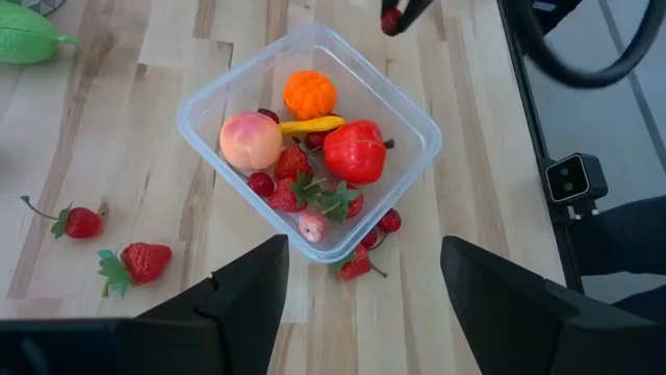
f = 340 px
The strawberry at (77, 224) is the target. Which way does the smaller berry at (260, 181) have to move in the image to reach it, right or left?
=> left
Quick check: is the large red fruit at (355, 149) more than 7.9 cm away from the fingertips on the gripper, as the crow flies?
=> yes
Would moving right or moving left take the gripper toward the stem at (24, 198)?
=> left
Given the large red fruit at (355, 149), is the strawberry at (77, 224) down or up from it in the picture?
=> down
